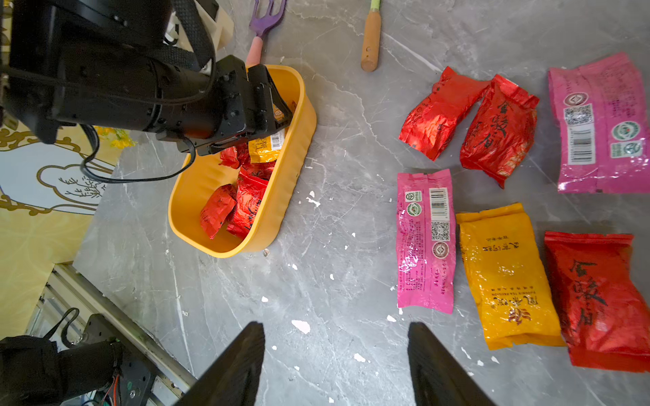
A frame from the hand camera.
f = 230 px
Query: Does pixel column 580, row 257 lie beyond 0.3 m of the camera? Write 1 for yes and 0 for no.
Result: 0
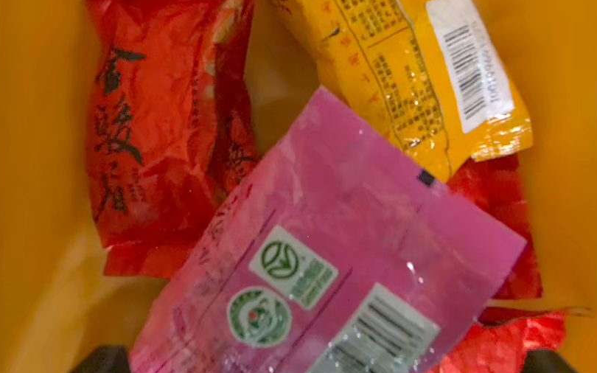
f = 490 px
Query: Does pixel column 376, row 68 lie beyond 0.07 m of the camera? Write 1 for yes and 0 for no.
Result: 1
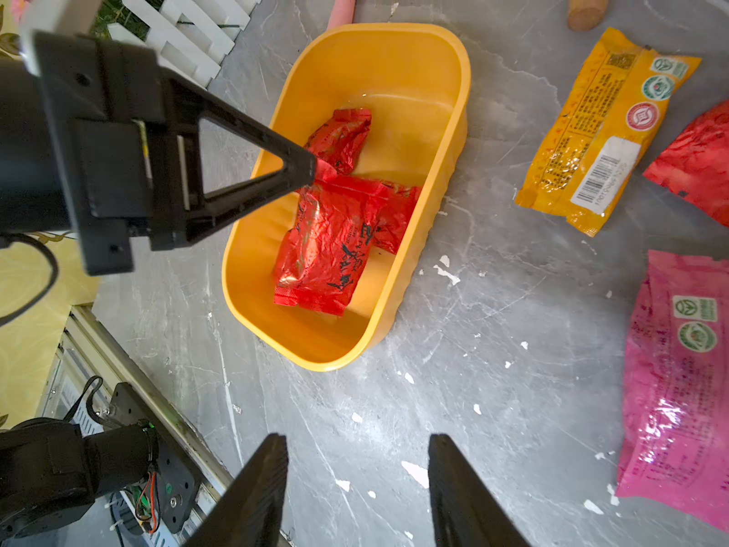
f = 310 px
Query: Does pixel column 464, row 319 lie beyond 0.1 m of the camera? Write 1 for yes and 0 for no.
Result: 1
